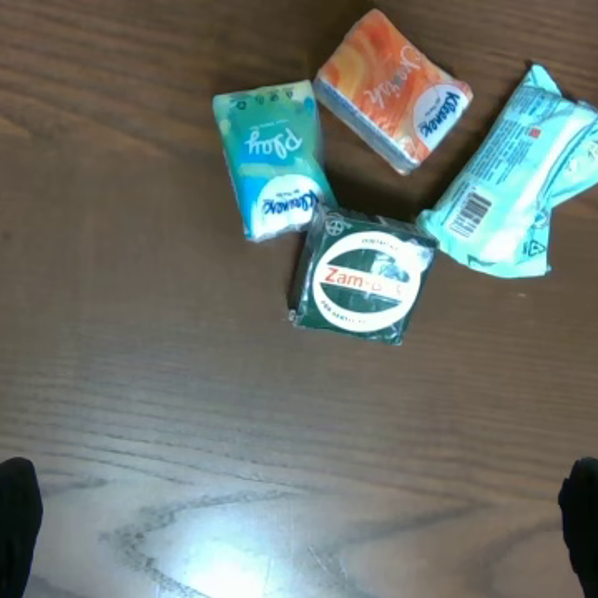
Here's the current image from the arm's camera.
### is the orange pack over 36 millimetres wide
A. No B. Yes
B.

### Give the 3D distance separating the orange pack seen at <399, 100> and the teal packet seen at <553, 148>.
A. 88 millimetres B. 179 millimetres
A.

